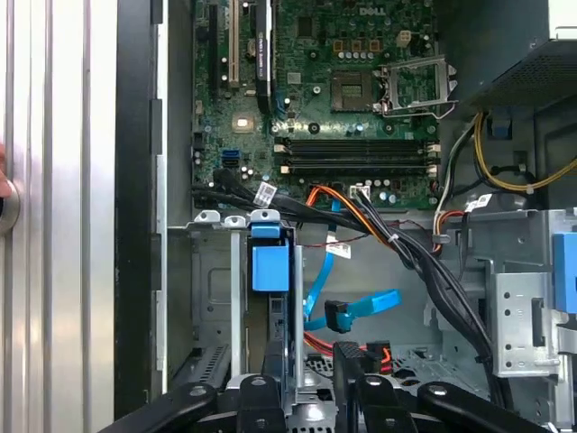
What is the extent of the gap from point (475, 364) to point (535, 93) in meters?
0.236

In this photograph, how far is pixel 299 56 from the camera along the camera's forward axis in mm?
360

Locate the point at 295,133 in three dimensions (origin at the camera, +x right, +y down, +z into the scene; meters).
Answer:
(0.009, -0.087, 0.356)

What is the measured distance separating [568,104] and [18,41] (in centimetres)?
55.0

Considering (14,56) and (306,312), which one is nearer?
(306,312)

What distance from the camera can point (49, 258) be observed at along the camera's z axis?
0.366m

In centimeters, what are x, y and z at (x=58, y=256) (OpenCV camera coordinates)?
(-23.6, 3.7, 36.6)

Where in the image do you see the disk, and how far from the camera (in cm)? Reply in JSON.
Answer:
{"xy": [270, 266], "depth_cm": 21.1}

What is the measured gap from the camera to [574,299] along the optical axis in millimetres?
200

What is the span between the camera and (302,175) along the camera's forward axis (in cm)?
35.1

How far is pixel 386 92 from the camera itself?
0.352 m

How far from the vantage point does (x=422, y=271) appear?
281mm

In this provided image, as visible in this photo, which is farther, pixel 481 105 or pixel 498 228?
pixel 481 105

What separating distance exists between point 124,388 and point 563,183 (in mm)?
390

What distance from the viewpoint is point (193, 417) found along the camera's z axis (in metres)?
0.098

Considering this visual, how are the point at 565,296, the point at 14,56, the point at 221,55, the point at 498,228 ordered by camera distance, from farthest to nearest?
the point at 14,56
the point at 221,55
the point at 498,228
the point at 565,296

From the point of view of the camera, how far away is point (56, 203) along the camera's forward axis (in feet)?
1.209

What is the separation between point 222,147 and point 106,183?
12.9 cm
